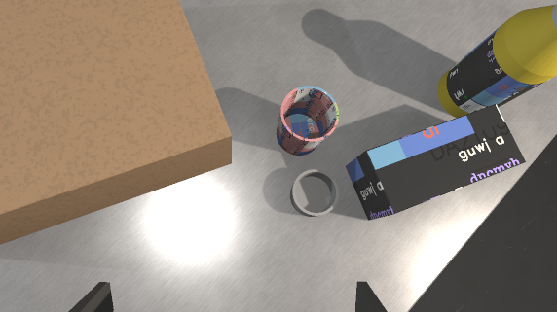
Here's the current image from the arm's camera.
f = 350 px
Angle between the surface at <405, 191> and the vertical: 90 deg
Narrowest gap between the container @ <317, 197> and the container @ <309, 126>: 1.7 cm
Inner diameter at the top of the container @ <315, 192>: 3.5 cm
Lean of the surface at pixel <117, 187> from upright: 0 deg
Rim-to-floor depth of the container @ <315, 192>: 1.4 cm
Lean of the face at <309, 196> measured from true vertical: 90 deg
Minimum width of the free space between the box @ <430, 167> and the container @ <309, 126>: 2.9 cm
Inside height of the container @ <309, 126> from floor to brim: 4.6 cm
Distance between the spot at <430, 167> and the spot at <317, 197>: 9.4 cm
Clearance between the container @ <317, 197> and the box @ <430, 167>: 2.1 cm
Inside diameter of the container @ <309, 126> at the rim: 4.3 cm
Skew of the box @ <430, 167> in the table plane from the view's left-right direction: 22 deg
